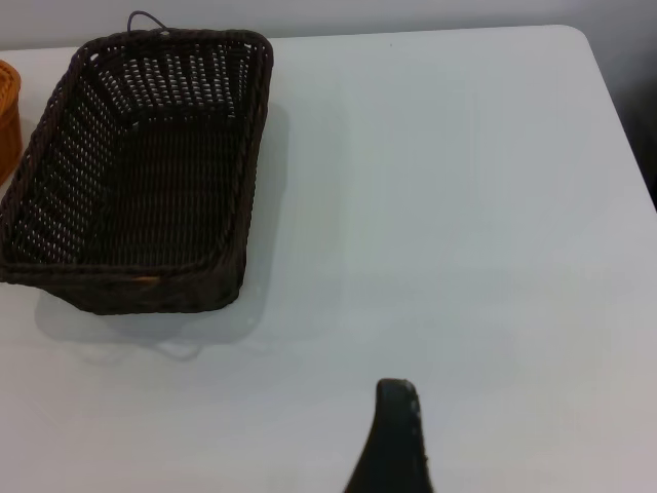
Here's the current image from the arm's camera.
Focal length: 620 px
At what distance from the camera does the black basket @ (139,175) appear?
~62.0 cm.
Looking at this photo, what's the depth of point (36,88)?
~70.8 cm.
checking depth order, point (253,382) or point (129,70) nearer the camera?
Point (253,382).
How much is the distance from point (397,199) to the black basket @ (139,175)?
~25.6 cm.
